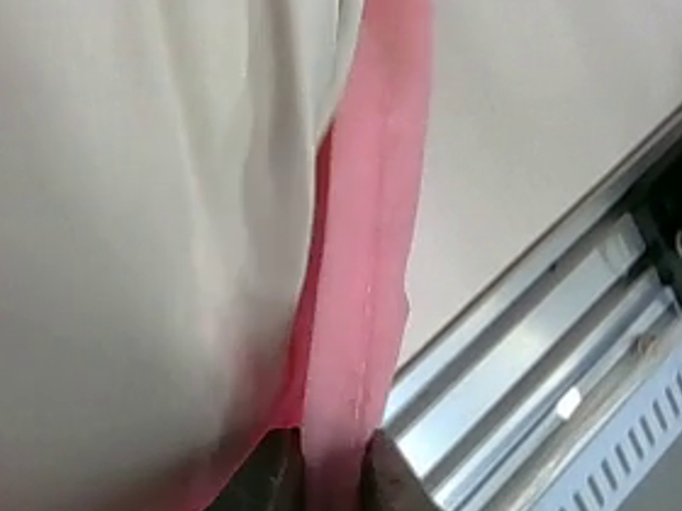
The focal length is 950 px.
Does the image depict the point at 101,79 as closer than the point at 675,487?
Yes

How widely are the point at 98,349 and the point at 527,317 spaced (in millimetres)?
269

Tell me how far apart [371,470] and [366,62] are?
0.256 feet

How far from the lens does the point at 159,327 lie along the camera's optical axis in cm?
17.0

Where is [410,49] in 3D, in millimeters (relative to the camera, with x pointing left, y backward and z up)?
(-12, -175, 37)

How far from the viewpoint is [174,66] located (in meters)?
0.174

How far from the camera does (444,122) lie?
38.4cm

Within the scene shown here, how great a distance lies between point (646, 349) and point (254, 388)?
0.326 metres

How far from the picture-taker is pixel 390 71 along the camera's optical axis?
0.173 meters

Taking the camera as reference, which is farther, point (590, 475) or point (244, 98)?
point (590, 475)

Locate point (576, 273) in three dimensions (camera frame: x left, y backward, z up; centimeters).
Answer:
(-10.4, -42.7, -0.9)

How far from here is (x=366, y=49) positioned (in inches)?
6.76

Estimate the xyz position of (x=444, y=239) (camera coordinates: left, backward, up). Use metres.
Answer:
(-0.041, -0.384, 0.006)

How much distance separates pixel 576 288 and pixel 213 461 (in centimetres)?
29.1

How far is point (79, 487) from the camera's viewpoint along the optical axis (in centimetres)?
16.9

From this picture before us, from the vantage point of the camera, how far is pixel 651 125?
458 millimetres

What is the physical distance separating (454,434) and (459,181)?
103 mm

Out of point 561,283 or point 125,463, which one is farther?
point 561,283

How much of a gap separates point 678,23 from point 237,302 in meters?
0.371

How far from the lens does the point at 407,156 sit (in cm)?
17.2

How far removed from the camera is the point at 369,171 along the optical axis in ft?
0.548
